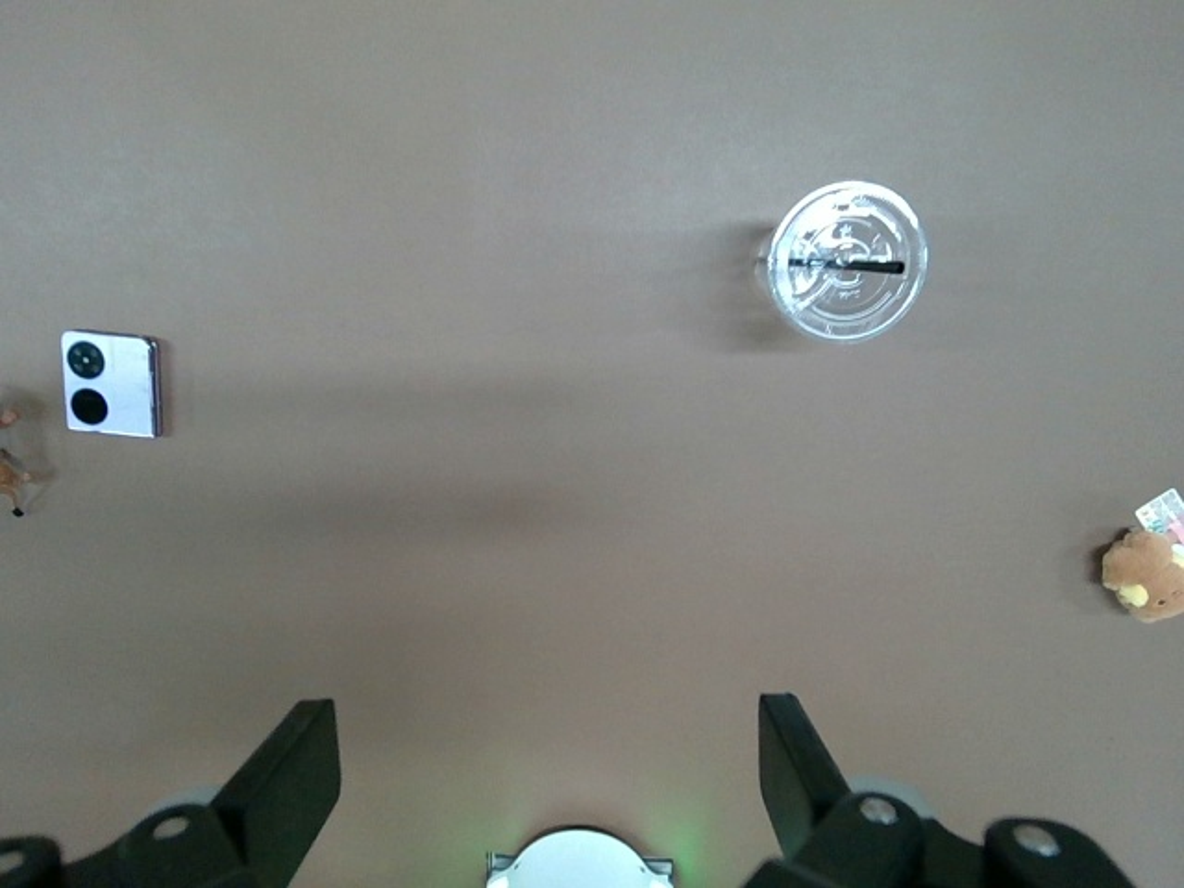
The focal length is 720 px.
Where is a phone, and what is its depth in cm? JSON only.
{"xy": [111, 383], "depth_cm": 59.5}
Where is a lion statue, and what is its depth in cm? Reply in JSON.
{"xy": [12, 472], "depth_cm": 61.8}
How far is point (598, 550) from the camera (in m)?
0.635
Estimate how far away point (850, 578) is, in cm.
63.4
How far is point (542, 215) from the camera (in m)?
0.570
